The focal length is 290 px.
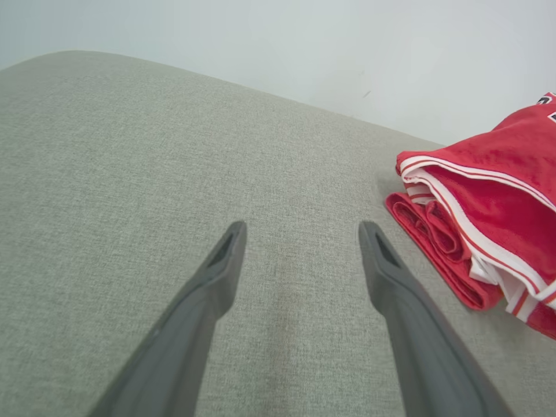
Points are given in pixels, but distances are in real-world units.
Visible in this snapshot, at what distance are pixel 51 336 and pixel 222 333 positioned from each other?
8.0 cm

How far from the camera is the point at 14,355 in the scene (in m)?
0.130

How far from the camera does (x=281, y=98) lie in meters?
0.394

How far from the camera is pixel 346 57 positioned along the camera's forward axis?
544 mm

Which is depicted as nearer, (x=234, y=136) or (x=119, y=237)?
(x=119, y=237)

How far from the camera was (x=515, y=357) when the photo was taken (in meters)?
0.182

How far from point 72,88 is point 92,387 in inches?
11.26

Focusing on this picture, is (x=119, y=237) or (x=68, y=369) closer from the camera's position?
(x=68, y=369)

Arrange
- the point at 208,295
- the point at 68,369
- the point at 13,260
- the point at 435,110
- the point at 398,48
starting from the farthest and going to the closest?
the point at 435,110, the point at 398,48, the point at 13,260, the point at 68,369, the point at 208,295

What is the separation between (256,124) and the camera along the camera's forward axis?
12.07 inches

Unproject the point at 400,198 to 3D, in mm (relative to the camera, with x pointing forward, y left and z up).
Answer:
(249, -111, 9)

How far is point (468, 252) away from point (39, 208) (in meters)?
0.290

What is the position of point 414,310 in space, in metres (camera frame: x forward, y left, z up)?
(0.067, -0.033, -0.025)

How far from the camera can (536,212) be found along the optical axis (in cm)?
18.9

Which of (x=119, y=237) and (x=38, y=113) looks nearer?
(x=119, y=237)

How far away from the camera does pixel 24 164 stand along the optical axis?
20.0 centimetres

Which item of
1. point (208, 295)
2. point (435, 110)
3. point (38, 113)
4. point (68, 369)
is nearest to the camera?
point (208, 295)

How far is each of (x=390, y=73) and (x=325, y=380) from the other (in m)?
0.592

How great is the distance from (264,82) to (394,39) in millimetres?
270

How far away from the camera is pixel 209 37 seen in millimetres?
530

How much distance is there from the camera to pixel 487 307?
7.67 inches

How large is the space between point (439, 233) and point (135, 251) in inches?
8.65

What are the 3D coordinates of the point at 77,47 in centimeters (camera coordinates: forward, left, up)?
(54.6, 39.0, 31.4)
